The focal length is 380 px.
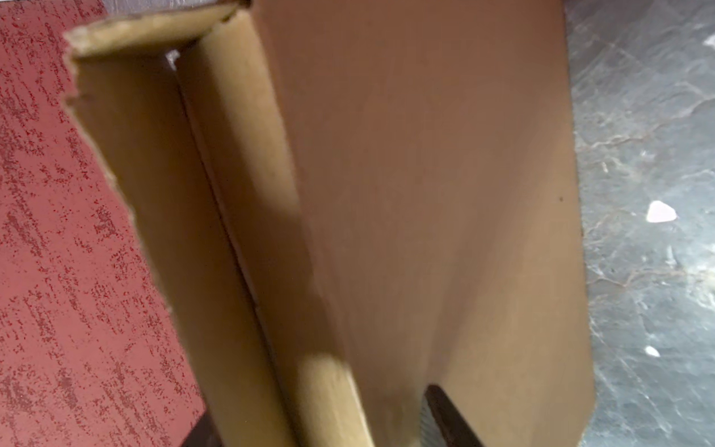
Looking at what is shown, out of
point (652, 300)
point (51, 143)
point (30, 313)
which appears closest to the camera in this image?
point (652, 300)

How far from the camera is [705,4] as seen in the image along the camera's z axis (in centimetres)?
12.6

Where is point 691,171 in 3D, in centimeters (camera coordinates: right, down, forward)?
(12.0, -1.9, 14.8)

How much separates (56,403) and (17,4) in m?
0.51

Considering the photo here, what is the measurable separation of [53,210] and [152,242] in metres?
0.56

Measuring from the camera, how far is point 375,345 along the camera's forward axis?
8.4 centimetres

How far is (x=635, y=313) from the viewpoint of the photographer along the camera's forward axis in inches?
7.25

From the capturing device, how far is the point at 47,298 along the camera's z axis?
473 millimetres

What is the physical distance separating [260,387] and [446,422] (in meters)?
0.04

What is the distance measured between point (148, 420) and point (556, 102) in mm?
603

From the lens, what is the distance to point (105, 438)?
1.629ft

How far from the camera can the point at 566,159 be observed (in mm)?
163

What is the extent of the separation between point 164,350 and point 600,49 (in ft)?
1.96

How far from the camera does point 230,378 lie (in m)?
0.08

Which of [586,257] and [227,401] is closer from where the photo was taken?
[227,401]

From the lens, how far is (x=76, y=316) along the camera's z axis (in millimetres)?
490

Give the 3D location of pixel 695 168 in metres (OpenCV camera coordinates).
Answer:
(0.121, -0.019, 0.147)

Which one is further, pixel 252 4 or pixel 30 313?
pixel 30 313

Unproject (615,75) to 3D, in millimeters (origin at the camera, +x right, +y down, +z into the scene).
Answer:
(97, -53, 149)

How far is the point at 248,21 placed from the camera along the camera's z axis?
0.191 feet

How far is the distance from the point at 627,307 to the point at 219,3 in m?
0.20

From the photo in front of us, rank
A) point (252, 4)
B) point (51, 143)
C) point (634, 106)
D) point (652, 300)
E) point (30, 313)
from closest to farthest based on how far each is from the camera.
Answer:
point (252, 4), point (634, 106), point (652, 300), point (30, 313), point (51, 143)

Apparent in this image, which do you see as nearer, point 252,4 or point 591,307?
point 252,4
